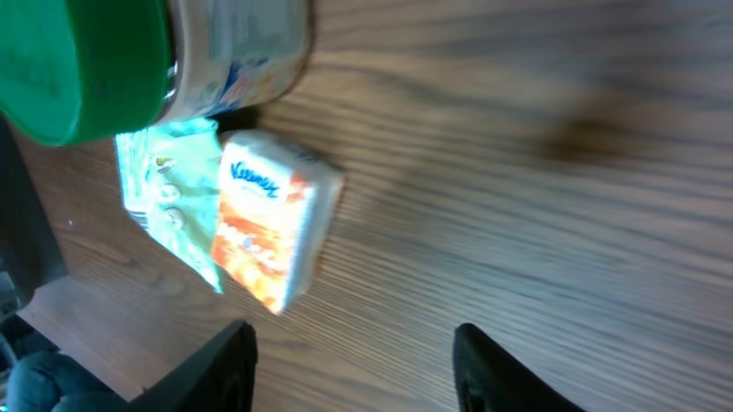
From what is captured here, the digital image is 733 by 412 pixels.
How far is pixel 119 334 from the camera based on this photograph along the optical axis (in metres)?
0.388

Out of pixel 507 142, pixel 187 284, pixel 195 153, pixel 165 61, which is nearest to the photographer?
pixel 165 61

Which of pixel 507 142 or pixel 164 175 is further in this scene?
pixel 164 175

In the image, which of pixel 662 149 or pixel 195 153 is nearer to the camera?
pixel 662 149

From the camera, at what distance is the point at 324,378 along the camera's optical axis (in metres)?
0.228

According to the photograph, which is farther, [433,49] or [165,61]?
[433,49]

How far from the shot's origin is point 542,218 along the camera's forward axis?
0.127 metres

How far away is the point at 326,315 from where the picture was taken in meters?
0.204

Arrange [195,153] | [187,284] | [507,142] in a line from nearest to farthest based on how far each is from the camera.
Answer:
[507,142]
[195,153]
[187,284]

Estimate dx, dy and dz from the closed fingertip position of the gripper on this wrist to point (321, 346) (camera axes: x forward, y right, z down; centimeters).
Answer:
(12.2, -2.4, 4.8)

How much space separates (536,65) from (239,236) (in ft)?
0.437

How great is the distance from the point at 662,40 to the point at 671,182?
0.039m

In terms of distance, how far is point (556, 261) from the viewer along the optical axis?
0.425 feet

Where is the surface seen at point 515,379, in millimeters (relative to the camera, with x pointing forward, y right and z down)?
(65, 27, 31)

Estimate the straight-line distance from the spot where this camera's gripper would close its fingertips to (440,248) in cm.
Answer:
6.7

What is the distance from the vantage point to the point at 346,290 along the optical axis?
0.618 ft

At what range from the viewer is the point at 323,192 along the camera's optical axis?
0.154 metres

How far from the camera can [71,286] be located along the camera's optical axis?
1.352 ft

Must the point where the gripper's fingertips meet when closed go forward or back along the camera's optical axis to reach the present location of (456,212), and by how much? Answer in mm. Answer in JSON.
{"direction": "forward", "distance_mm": 47}

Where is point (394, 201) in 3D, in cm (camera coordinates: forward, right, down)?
(15.4, 1.3, -0.1)

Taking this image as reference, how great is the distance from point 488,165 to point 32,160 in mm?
403

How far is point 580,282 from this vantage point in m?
0.128

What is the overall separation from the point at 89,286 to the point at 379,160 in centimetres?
38.5

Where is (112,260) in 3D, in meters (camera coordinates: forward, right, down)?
(0.326, -0.221, 0.049)

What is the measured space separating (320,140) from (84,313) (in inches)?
16.94

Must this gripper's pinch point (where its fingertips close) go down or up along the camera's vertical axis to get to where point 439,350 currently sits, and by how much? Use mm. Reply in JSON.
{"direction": "down", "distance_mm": 33}

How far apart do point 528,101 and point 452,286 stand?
0.258 feet
